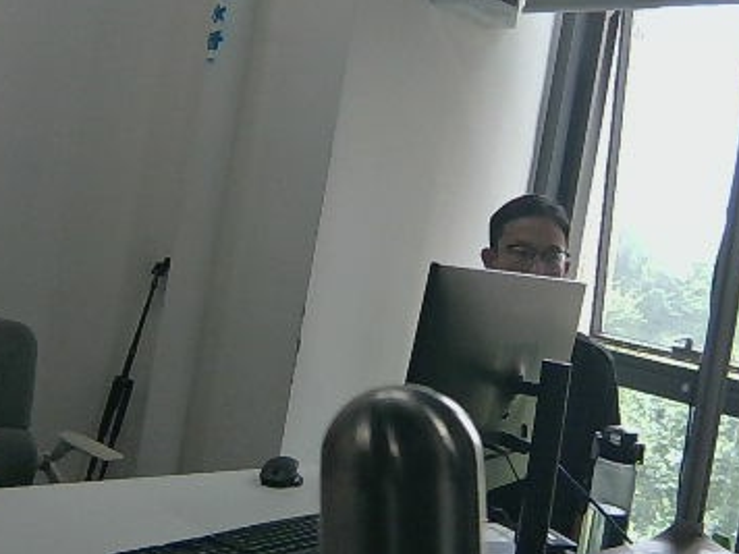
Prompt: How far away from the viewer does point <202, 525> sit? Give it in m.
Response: 1.43m

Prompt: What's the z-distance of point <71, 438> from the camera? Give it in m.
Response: 2.22m

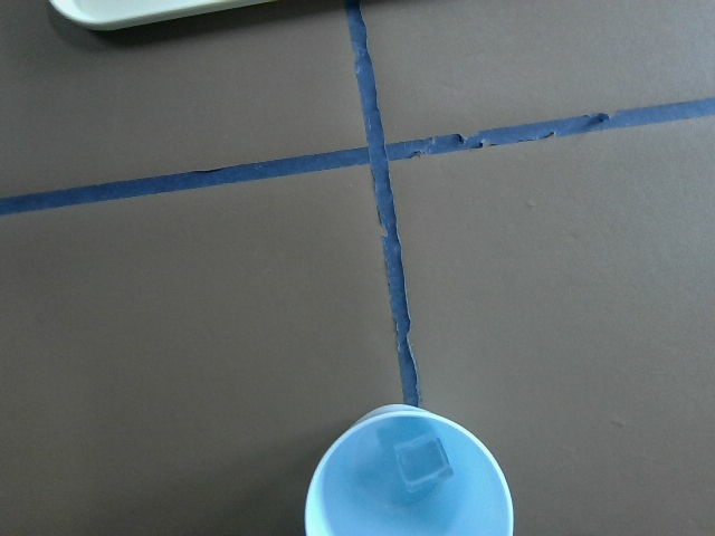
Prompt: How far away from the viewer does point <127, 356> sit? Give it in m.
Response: 0.28m

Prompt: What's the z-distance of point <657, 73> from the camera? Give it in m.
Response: 0.30m

